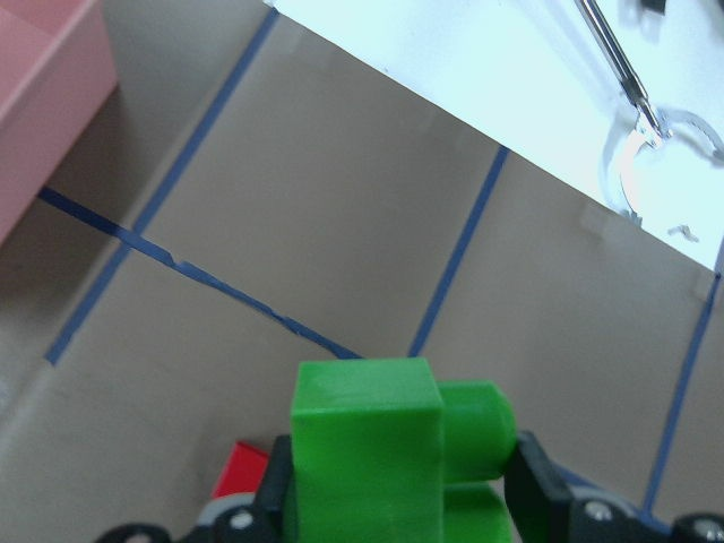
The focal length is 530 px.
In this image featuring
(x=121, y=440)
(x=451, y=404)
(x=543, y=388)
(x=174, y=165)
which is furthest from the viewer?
(x=543, y=388)

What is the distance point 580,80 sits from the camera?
599 mm

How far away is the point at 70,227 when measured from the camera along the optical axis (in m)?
0.396

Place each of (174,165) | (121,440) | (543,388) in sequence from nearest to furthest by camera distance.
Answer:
(121,440), (174,165), (543,388)

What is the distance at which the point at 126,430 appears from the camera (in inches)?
14.83

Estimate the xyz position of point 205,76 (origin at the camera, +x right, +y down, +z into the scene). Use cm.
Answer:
(-13.4, -16.4, 44.2)

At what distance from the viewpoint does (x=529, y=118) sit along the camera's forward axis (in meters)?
0.571

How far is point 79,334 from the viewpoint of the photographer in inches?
15.06

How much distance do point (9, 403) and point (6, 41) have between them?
27.9 cm

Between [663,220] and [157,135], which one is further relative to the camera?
[663,220]

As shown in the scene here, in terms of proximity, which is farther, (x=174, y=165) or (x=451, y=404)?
(x=174, y=165)

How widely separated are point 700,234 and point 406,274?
0.370 m

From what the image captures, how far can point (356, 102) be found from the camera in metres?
0.467

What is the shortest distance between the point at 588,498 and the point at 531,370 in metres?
0.353

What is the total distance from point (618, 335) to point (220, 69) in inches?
16.60

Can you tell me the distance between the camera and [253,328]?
40.9 cm

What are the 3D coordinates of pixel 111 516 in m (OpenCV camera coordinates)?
(-0.176, 0.170, 0.364)

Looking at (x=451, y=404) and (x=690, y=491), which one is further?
(x=690, y=491)

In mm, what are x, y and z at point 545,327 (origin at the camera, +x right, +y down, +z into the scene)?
(160, 49, 463)

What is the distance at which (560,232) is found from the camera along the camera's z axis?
1.592ft

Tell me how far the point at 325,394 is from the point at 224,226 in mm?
307

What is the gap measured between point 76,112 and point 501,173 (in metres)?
0.353

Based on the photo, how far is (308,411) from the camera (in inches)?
5.14
